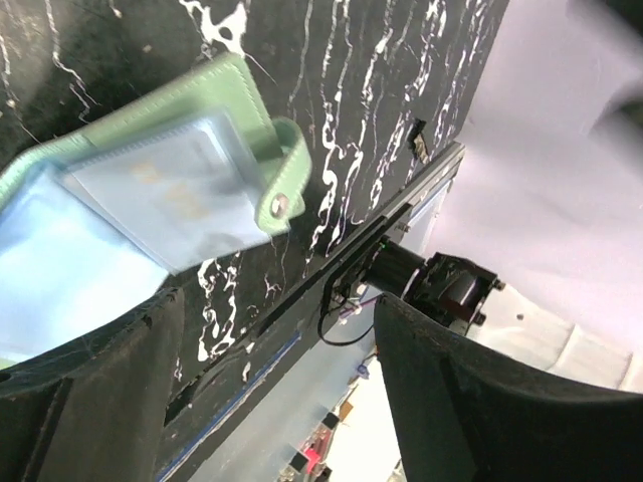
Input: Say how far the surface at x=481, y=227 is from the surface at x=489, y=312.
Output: 34 centimetres.
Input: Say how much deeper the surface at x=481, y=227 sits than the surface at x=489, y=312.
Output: 31 centimetres.
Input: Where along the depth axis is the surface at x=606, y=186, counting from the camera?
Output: 63 centimetres.
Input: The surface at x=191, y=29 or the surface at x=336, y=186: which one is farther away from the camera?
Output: The surface at x=336, y=186.
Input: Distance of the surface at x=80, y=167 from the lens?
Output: 14 centimetres.
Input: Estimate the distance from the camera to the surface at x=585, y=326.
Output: 77 centimetres.
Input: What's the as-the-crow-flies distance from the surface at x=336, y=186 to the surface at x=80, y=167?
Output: 26 centimetres.
